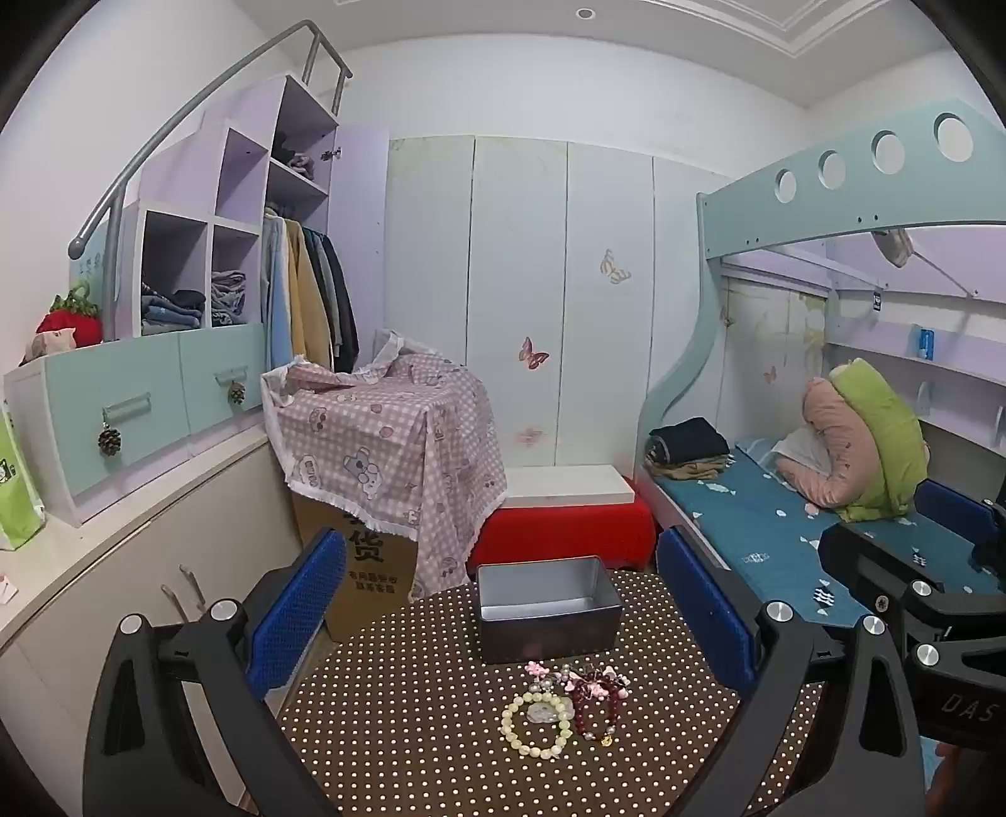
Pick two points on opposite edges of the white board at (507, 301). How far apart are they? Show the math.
Real size ≈ 39.6 cm
Endpoints: (468, 300), (563, 303)
Size in the image = √((563 - 468)² + (303 - 300)²) = 95 px
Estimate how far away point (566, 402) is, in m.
1.696
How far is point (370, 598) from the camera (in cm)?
106.2
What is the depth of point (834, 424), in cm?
112.1
